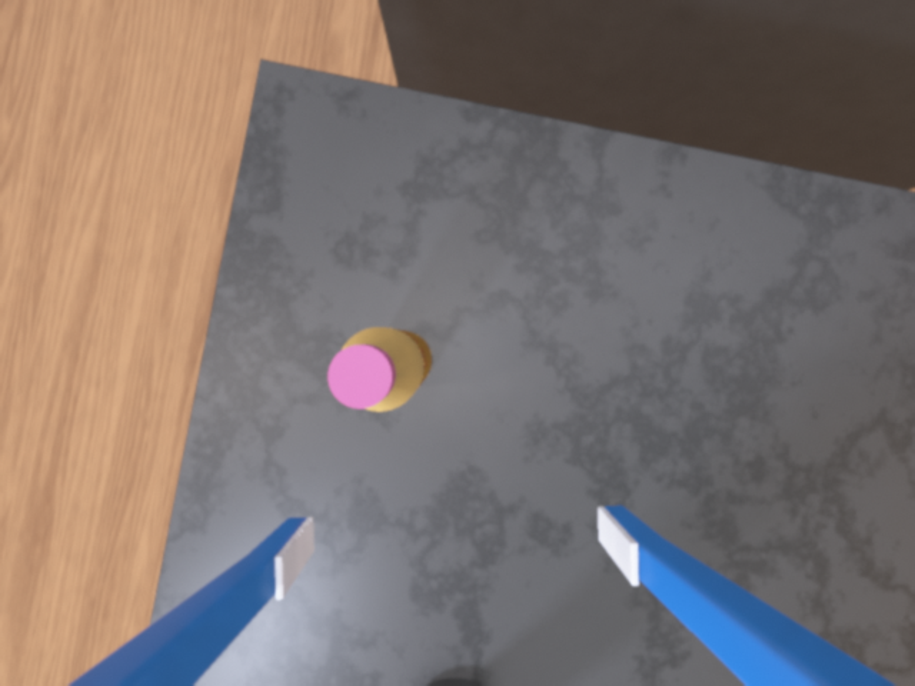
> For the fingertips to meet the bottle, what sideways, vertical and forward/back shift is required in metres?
Travel 0.037 meters to the left, 0.047 meters up and 0.059 meters forward.
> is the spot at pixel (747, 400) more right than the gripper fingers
Yes.
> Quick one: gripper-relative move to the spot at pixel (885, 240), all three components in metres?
0.368 meters to the right, 0.148 meters up and 0.210 meters forward, relative to the hand.
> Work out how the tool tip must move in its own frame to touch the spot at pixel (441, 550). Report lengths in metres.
0.011 meters to the left, 0.118 meters down and 0.218 meters forward from the fingertips.
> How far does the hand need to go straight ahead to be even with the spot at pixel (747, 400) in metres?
0.213 meters forward.
